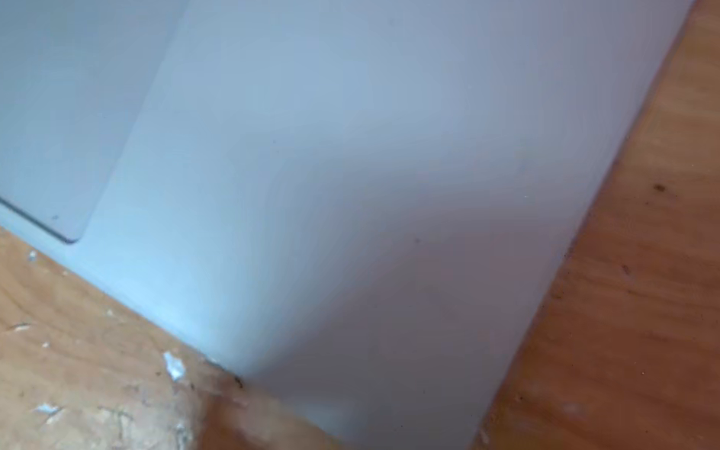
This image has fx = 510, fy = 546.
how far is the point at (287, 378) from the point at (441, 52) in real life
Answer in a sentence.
Going straight from the point at (441, 52) to the point at (287, 378) covers 0.070 m.
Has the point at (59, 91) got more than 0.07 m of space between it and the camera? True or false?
True.
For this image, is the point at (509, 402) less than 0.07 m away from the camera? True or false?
False.
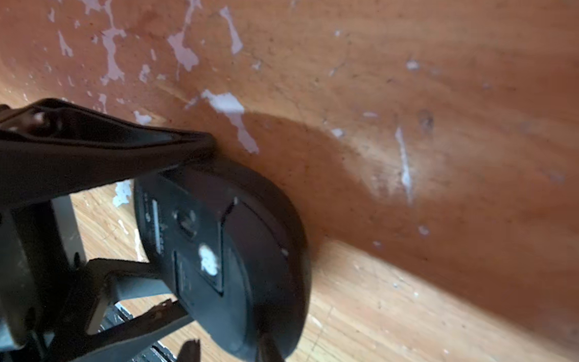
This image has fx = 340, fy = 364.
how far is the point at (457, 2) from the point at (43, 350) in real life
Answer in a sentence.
Going straight from the point at (43, 350) to the point at (457, 2) covers 0.180 m.
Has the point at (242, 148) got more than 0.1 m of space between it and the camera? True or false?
True.
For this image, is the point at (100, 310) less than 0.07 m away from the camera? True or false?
False.
